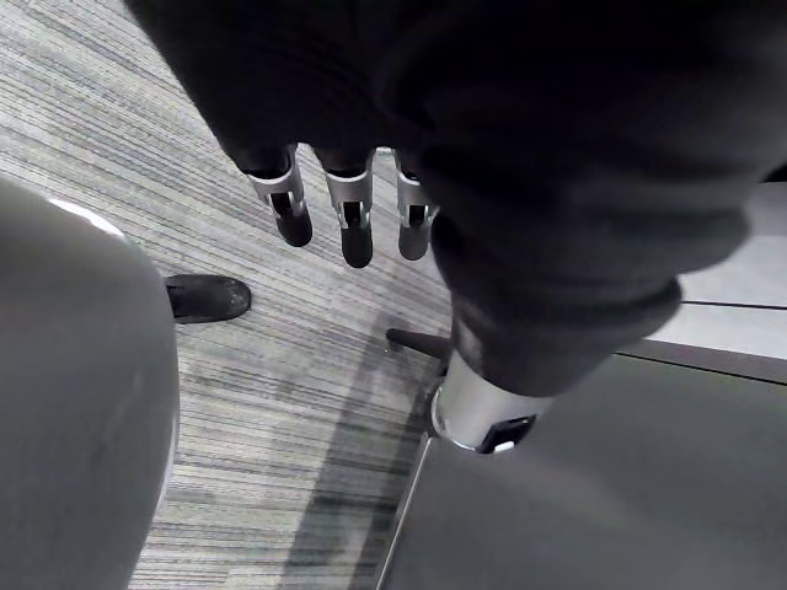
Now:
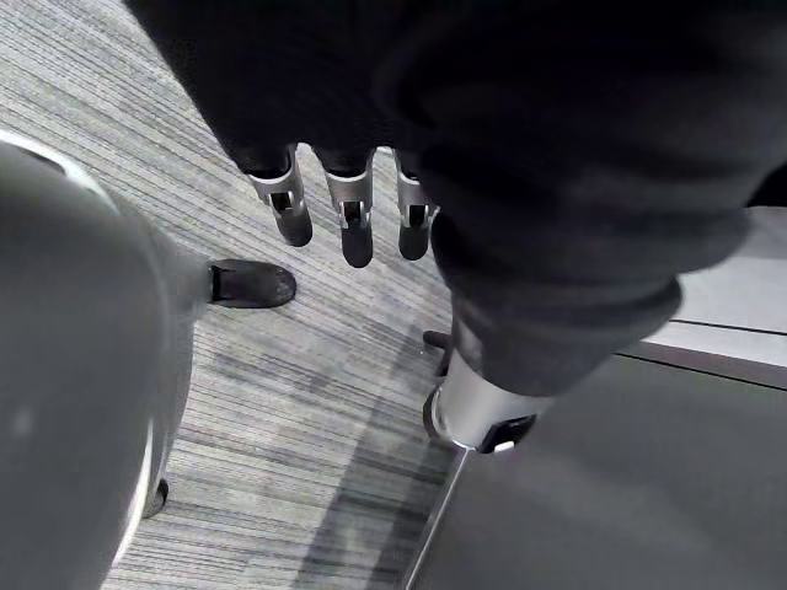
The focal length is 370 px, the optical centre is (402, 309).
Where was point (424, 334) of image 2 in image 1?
[387, 333]
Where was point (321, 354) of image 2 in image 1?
[284, 362]
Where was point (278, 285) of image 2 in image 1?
[232, 297]
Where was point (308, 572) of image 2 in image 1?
[290, 575]
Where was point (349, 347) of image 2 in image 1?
[312, 351]
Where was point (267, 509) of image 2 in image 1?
[243, 519]
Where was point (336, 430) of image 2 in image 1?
[306, 435]
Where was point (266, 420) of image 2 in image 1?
[233, 433]
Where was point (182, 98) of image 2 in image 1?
[113, 116]
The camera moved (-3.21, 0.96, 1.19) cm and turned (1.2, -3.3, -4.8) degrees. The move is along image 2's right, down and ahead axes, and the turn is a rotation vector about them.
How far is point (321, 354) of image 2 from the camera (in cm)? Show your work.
Same point in image 1: (284, 362)
Lens distortion: small
Corrected for the turn = (284, 362) rotated by (-1.2, 3.3, 4.8) degrees = (302, 360)
Disparity in x = 302 − 321 = -19 px
Pixels from centre = 302 − 402 = -100 px
Depth = (focal length × move right − pixels from centre × move ahead) ÷ disparity = (370 × (-3.21) − (-100) × 1.19) ÷ (-19) = (-1187.7 − (-119)) ÷ (-19) = -1068.7 ÷ (-19) = 56.2 cm
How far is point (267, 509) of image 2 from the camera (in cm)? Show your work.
Same point in image 1: (243, 519)
Lens distortion: small
Corrected for the turn = (243, 519) rotated by (-1.2, 3.3, 4.8) degrees = (249, 511)
Disparity in x = 249 − 267 = -18 px
Pixels from centre = 249 − 402 = -153 px
Depth = (focal length × move right − pixels from centre × move ahead) ÷ disparity = (370 × (-3.21) − (-153) × 1.19) ÷ (-18) = (-1187.7 − (-182.07)) ÷ (-18) = -1005.63 ÷ (-18) = 55.9 cm
